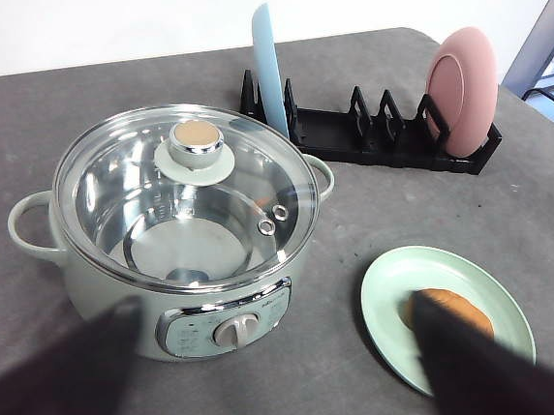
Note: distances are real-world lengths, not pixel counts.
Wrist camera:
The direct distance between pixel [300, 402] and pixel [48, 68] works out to 66 cm.
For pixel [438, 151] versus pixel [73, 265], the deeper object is pixel [438, 151].
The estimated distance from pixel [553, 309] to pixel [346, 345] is 29 cm.
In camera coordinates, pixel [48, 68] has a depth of 74 cm.
